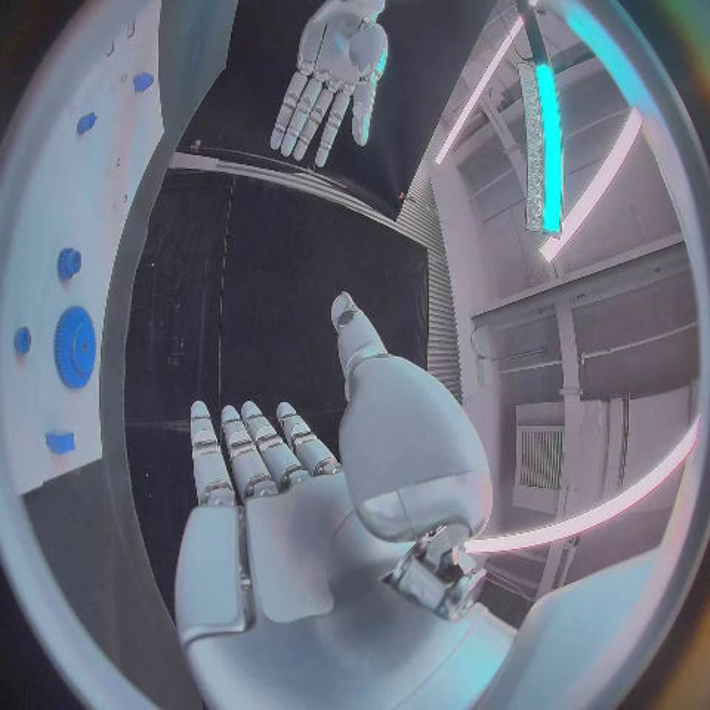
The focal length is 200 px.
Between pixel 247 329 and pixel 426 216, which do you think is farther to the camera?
pixel 426 216

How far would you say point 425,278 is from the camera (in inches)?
56.17

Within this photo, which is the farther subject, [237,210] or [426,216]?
[426,216]

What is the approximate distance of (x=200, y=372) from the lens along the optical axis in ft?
2.242

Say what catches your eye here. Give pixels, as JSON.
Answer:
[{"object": "gear", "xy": [74, 346]}, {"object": "board", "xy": [46, 178]}]

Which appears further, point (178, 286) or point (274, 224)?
point (274, 224)

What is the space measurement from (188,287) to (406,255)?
51.85 inches

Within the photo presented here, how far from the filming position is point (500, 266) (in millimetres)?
2313

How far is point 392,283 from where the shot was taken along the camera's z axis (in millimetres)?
1237

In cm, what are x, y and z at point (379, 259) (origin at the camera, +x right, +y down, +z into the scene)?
(19.9, -48.0, 118.9)

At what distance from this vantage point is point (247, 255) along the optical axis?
30.98 inches

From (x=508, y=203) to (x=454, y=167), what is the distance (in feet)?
2.863

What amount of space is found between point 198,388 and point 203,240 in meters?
0.505

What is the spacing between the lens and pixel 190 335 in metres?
0.664

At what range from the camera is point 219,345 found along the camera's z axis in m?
0.732

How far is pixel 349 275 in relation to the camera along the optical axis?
1068 millimetres

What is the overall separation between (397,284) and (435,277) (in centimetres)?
53.2

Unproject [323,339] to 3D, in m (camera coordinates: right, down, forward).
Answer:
(-0.120, -0.061, 0.973)
